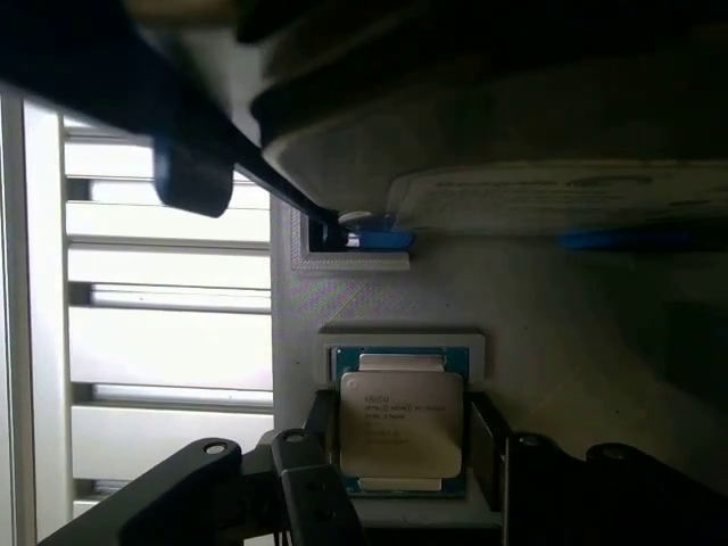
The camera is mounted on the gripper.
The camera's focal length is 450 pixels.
the spot at pixel 41,354 depth estimate (centimeters): 17.5
cpu position in the image: 402,423
line length the spot at pixel 556,240 to the spot at pixel 495,234 (centimeters): 2.5
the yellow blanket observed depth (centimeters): no yellow blanket in this image
